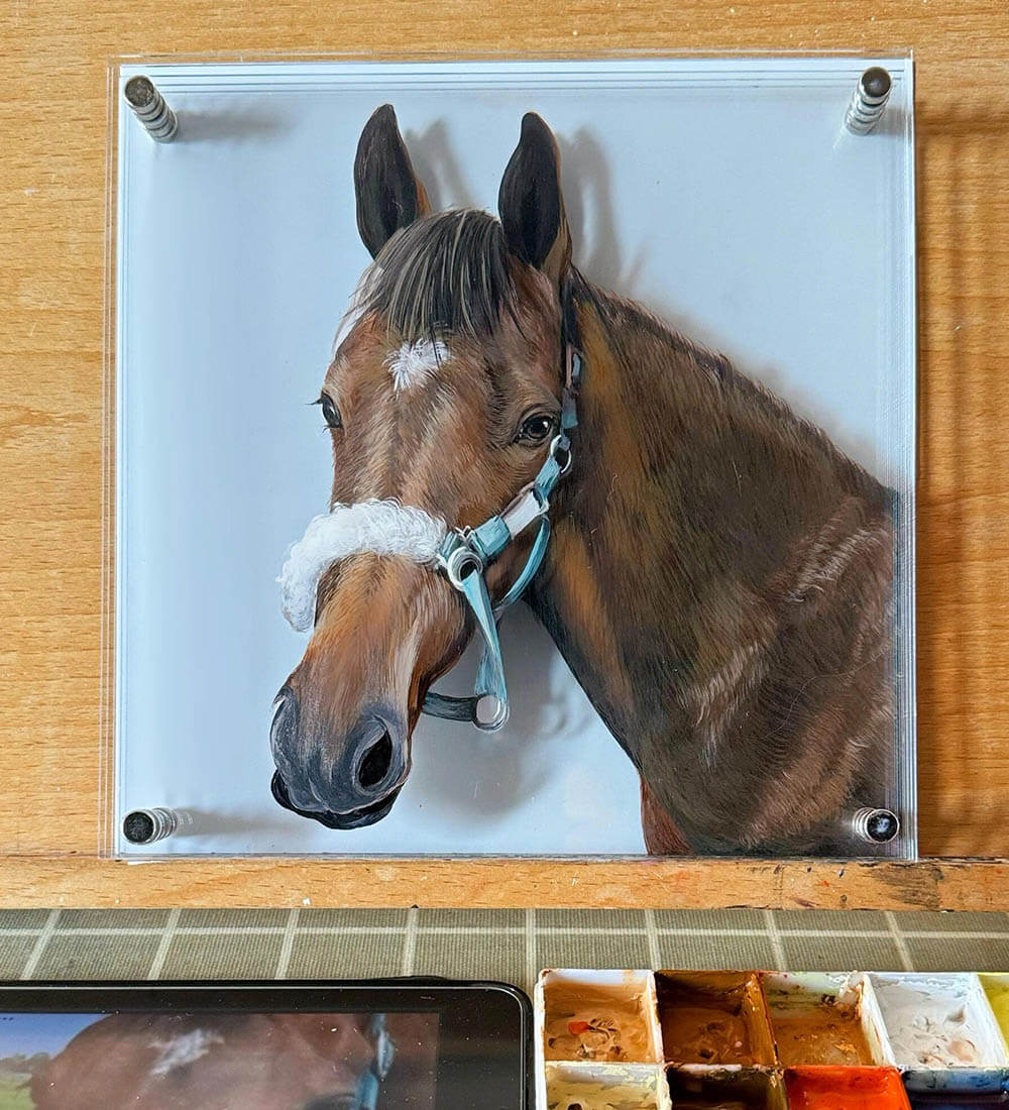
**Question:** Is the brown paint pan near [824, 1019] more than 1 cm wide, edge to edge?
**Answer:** yes

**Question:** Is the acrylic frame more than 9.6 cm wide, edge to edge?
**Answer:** yes

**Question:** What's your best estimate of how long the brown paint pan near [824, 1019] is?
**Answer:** roughly 3.6 cm

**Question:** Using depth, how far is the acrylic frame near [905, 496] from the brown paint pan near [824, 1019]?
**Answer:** roughly 12.7 cm

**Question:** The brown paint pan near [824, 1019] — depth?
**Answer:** roughly 36.6 cm

